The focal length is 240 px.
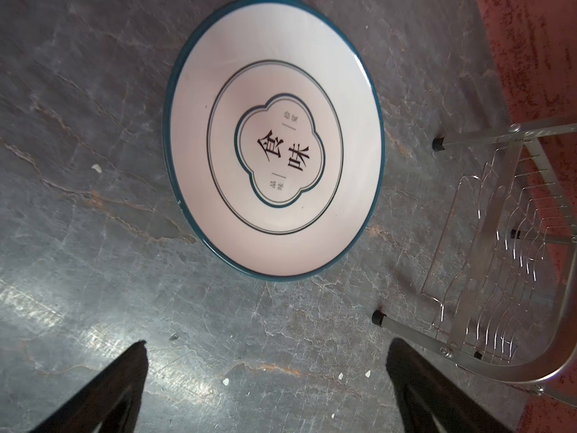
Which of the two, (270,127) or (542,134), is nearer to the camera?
(270,127)

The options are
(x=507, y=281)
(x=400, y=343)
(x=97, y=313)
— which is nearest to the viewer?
(x=400, y=343)

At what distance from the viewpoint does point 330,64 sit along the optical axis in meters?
0.214

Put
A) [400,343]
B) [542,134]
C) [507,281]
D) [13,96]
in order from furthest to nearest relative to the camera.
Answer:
[507,281] > [542,134] > [13,96] > [400,343]

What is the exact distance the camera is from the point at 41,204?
0.439 ft

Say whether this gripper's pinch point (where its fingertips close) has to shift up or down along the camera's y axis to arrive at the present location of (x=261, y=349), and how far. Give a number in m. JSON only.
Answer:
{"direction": "down", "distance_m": 0.067}

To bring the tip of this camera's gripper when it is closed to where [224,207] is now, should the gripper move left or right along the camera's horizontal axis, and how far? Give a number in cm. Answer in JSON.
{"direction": "left", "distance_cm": 3.9}

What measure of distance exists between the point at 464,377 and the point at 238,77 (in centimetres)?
58.0

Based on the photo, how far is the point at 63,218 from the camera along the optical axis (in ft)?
0.460

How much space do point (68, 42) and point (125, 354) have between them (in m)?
0.171

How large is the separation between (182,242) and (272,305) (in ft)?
0.333

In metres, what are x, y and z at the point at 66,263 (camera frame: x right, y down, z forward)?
(-0.141, 0.028, 0.143)

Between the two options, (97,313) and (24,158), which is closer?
(24,158)

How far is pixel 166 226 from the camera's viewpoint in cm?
17.3

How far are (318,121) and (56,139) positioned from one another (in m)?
0.191

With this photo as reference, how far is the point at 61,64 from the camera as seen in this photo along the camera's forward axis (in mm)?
134

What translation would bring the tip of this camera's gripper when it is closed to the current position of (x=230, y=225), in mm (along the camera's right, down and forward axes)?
(-35, -44, 83)

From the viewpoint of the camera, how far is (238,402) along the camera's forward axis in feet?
0.719

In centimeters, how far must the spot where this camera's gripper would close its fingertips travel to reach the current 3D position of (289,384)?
18.9

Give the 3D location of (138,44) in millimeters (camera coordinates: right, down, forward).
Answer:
(-101, -108, 153)

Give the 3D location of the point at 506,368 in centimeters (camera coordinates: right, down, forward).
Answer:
(17.2, 11.3, 20.9)

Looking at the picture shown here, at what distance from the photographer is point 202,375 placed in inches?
7.82

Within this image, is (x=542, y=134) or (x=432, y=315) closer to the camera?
(x=542, y=134)

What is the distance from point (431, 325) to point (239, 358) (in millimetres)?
310

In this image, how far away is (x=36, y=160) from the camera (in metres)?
0.131

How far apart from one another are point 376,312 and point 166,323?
24.0cm

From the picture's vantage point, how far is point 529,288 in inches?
23.11
